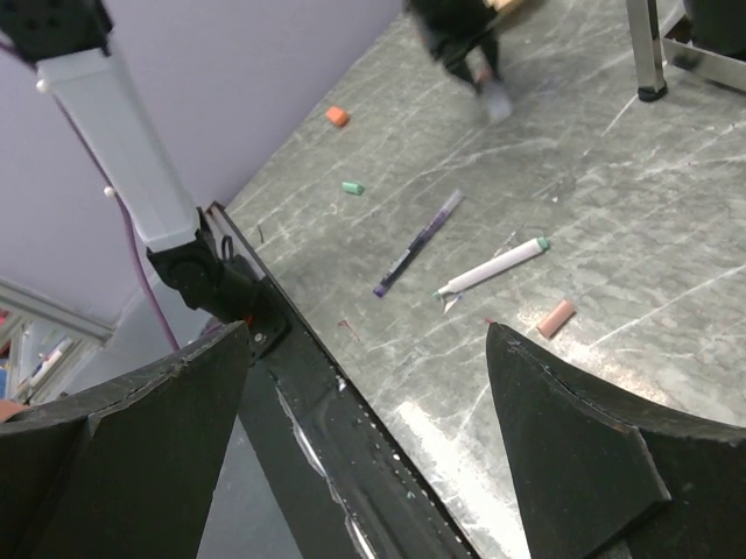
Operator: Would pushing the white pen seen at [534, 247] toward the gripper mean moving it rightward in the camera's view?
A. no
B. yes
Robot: A
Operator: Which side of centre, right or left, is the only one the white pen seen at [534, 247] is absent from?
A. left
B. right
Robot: A
